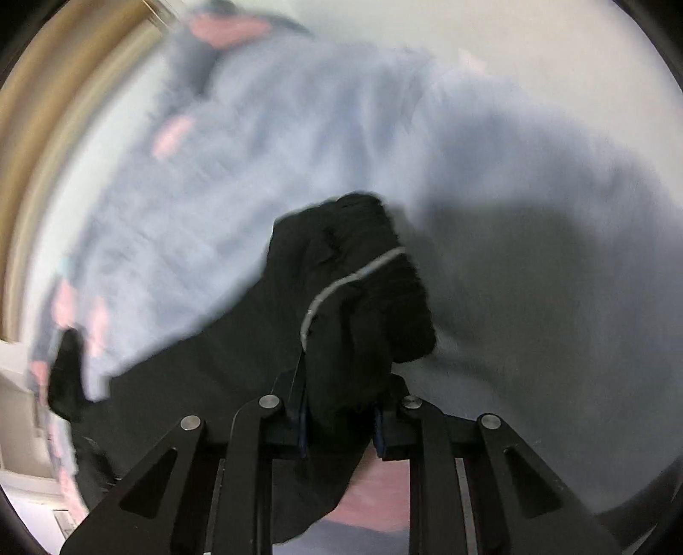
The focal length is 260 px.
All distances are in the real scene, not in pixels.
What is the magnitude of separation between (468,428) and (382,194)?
0.480 ft

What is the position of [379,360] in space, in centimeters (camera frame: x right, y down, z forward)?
(1.3, 2.5, 8.2)

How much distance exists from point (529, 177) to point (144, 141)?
0.698 m

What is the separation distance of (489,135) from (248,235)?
19.0cm

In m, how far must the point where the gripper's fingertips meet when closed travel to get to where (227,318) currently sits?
0.110

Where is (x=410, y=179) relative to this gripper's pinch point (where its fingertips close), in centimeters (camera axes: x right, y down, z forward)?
(4.5, -10.4, 2.7)

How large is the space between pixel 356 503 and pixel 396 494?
0.026 meters

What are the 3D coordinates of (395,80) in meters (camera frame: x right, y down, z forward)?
(0.043, -0.156, 0.154)

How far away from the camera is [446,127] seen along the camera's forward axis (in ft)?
0.441

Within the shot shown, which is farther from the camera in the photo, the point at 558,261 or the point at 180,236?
the point at 180,236

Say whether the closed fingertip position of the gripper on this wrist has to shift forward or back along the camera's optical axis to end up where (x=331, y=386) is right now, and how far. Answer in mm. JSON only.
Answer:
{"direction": "back", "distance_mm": 52}

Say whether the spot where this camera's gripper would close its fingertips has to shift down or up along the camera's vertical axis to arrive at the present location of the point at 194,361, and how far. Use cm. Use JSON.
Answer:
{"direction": "down", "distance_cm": 3.0}

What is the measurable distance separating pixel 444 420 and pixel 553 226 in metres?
0.107

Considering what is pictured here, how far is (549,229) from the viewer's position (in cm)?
9.8

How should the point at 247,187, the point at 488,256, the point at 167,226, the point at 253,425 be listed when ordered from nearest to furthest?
the point at 253,425 < the point at 488,256 < the point at 247,187 < the point at 167,226

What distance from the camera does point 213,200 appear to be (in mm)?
251

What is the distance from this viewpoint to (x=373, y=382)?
0.081 m

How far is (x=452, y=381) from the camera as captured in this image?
4.66 inches

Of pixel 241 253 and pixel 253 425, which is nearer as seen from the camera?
pixel 253 425

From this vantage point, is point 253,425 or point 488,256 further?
point 488,256

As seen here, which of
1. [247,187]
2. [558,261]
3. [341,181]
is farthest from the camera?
[247,187]

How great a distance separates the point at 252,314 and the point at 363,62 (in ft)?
0.775

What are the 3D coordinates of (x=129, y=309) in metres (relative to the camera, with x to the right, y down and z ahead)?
(-0.290, 0.035, 0.278)

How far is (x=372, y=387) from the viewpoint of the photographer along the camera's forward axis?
0.080 meters

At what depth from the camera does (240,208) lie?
0.732ft

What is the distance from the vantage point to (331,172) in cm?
19.0

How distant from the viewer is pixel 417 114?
5.79 inches
